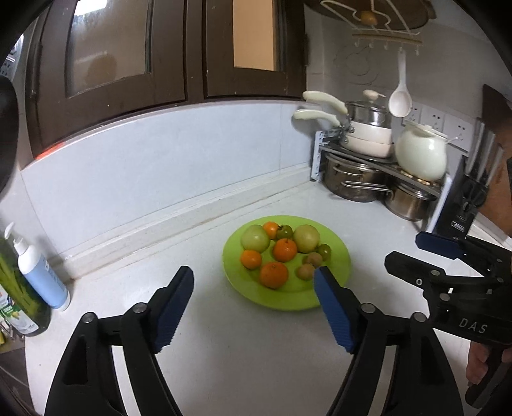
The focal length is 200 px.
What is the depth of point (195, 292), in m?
0.283
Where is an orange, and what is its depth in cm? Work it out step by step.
Pixel: (272, 273)
Opposite edges: (259, 275), (288, 275)
Apparent span = 288 - 259 = 29 px
Actual span ≈ 4.2 cm
Distance from the camera = focal length × actual span / apparent span = 200 × 4.2 / 29 = 29.0 cm
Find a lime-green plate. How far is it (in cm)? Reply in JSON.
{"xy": [297, 295], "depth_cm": 26.4}
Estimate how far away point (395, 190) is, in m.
0.437
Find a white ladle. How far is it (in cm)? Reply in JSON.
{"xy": [400, 101], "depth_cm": 35.4}
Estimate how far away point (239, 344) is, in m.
0.214
